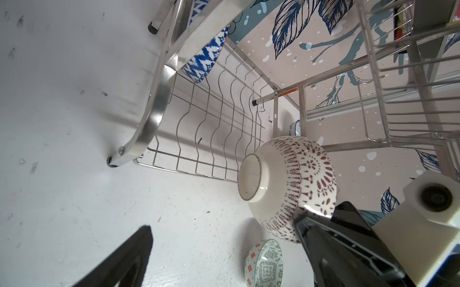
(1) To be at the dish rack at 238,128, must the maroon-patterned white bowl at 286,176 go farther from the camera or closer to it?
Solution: farther
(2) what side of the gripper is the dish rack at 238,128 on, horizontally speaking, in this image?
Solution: right
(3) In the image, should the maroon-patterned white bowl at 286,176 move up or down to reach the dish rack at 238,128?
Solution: up
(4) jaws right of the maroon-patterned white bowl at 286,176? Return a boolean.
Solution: False
